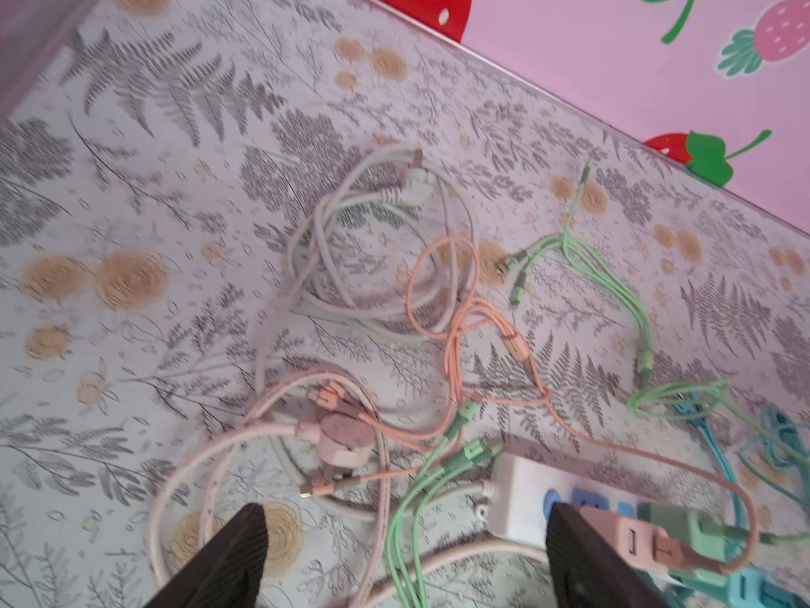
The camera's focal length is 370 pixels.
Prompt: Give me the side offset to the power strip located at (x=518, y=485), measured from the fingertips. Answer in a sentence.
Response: For the fingers to line up with the power strip located at (x=518, y=485), the hand should shift 79 millimetres right.

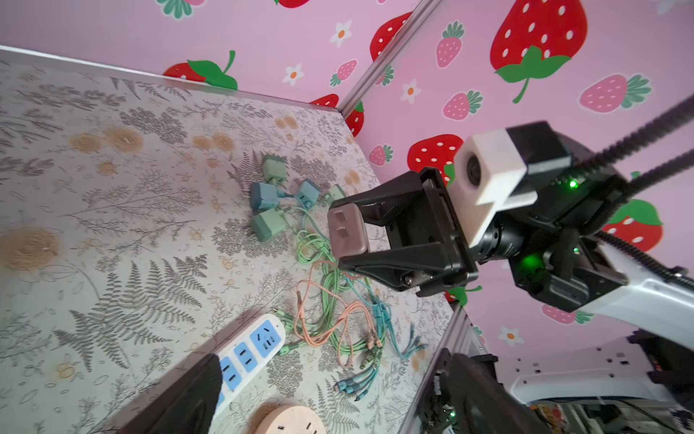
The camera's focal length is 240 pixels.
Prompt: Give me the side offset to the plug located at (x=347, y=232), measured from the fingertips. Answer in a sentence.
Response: For the fingers to line up with the plug located at (x=347, y=232), the hand should shift 10 millimetres right.

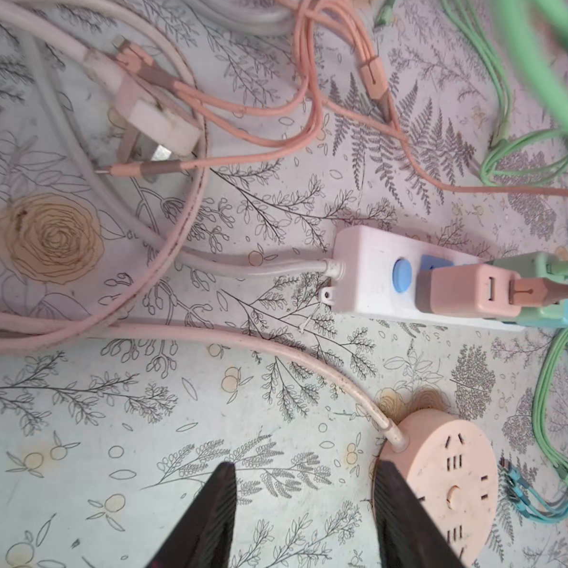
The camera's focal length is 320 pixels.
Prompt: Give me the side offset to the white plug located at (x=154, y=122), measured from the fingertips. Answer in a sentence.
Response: For the fingers to line up with the white plug located at (x=154, y=122), the hand should shift 63 millimetres left.

